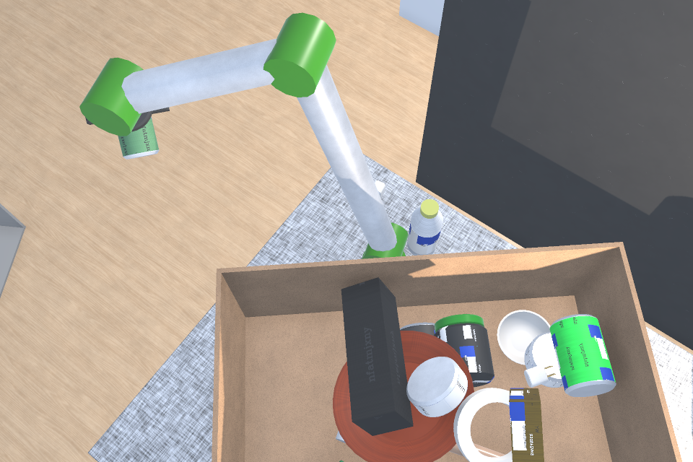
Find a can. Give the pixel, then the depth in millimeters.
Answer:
(582, 356), 945 millimeters

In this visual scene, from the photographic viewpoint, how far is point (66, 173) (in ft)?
6.691

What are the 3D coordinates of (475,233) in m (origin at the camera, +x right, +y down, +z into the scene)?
(0.241, 0.005, 1.192)

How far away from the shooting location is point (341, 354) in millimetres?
1097

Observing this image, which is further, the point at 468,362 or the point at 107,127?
the point at 468,362

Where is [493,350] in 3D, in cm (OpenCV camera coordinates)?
(25.2, 20.5, 109.5)

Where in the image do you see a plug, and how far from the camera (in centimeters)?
(537, 375), 98.5 centimeters

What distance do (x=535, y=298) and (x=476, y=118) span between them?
22.72 inches

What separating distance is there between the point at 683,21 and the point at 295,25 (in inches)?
27.40

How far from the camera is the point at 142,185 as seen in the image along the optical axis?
2016mm

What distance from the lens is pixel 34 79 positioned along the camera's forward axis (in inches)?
86.73

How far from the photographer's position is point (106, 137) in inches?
82.48

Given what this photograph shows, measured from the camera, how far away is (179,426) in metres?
1.054

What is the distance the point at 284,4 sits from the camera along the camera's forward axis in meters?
2.325

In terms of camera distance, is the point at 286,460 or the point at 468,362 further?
the point at 286,460

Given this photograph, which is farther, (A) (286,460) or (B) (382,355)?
(A) (286,460)

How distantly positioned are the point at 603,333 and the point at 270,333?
552 mm

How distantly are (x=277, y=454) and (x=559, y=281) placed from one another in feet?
1.784

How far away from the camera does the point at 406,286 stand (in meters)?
1.034
